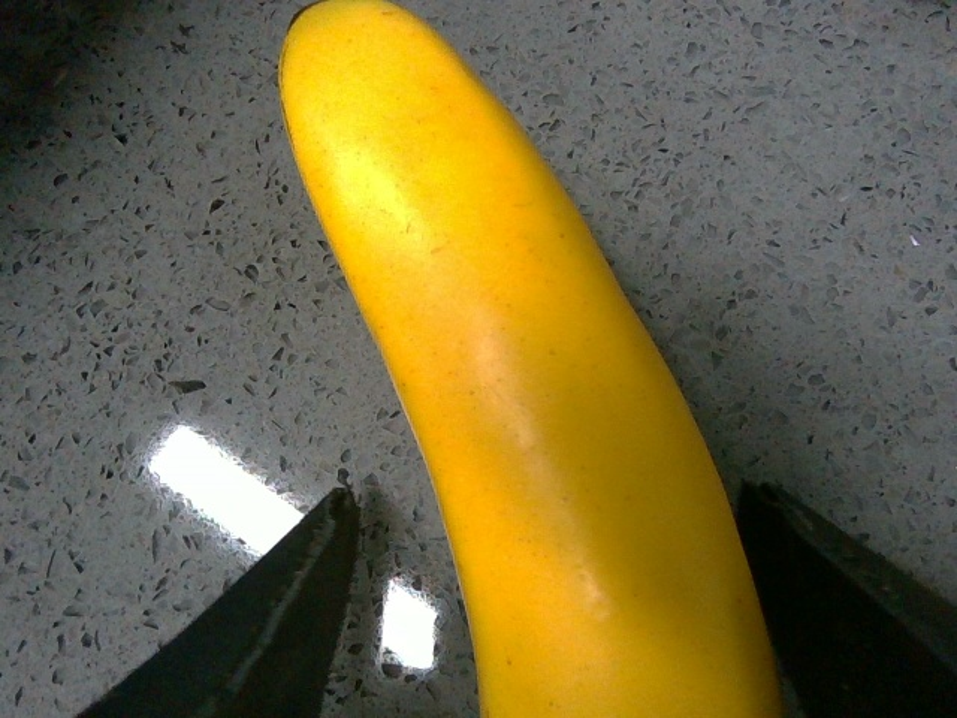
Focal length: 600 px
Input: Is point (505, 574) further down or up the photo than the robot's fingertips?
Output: Down
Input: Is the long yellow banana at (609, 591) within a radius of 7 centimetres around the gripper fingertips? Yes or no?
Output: Yes
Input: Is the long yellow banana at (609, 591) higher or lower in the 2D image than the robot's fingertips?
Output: Lower
